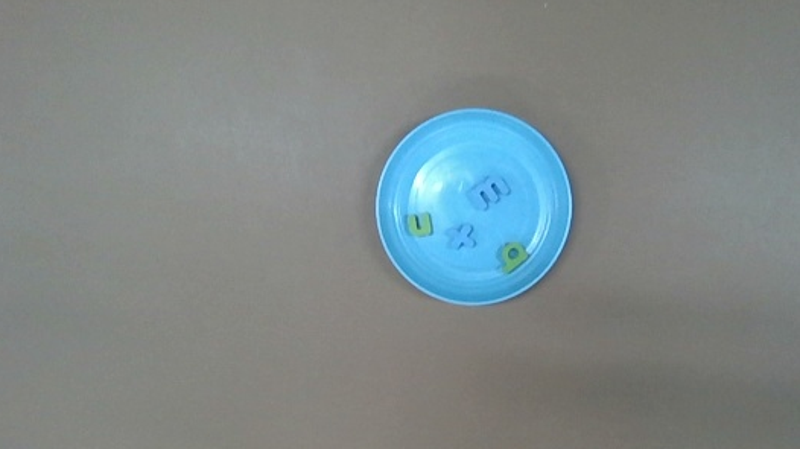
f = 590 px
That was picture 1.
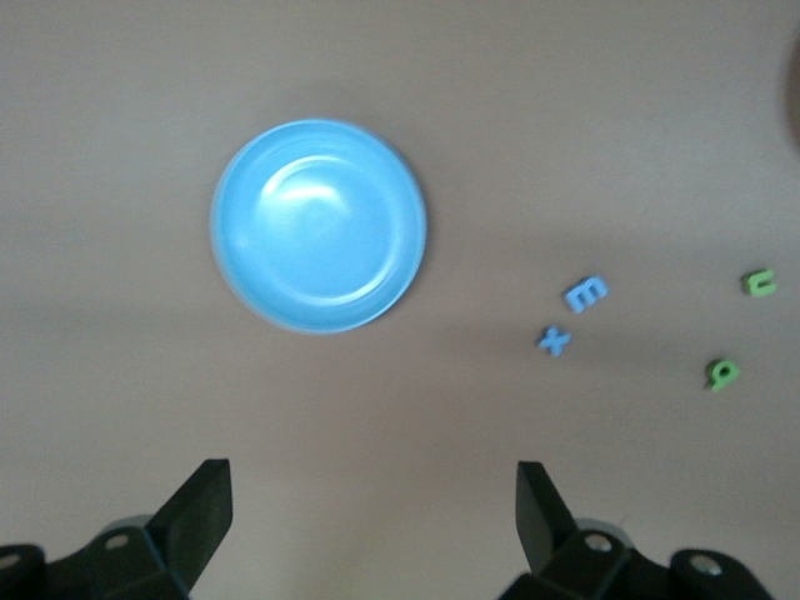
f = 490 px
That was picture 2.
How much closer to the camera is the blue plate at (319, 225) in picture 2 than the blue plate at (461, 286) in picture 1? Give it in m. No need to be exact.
0.15 m

